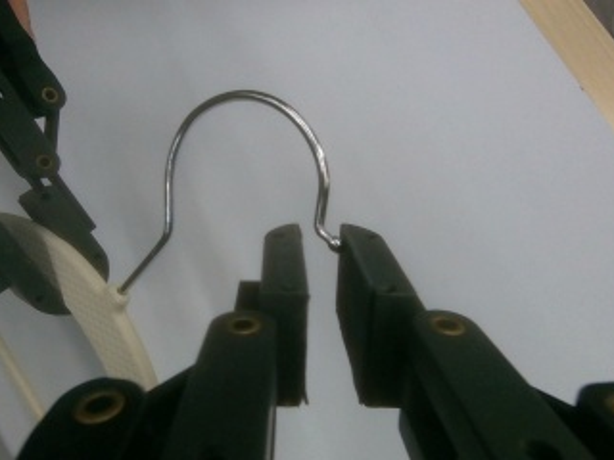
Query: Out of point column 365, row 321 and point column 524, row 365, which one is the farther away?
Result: point column 524, row 365
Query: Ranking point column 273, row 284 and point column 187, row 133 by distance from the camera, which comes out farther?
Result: point column 187, row 133
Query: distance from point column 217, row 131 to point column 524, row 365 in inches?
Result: 9
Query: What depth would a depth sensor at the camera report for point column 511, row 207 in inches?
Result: 11
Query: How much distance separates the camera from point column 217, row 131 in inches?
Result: 10
